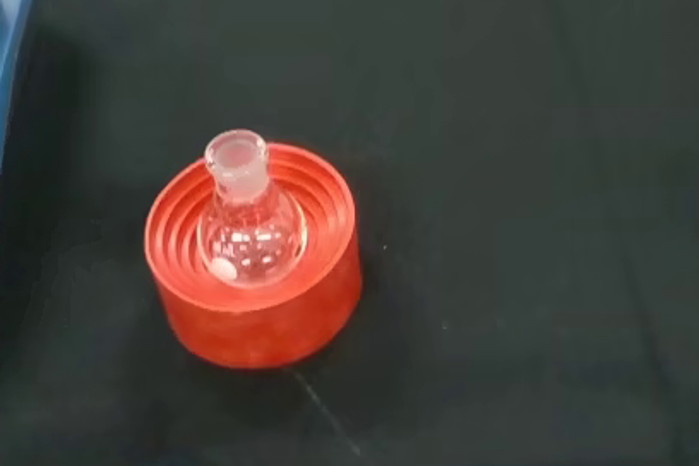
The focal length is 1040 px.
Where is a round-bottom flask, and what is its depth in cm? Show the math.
Pixel: (250, 227)
Edge pixels: (250, 132), (250, 285)
Span in pixels = 285 - 132 = 153 px
Actual span: about 6.9 cm
Distance = focal length * actual span / span in pixels = 1040 * 6.9 / 153 = 46.9 cm
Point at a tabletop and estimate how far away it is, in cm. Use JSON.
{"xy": [665, 100], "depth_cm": 59.5}
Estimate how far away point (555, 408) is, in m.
0.462
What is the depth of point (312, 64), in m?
0.613
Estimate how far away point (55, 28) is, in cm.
63.1
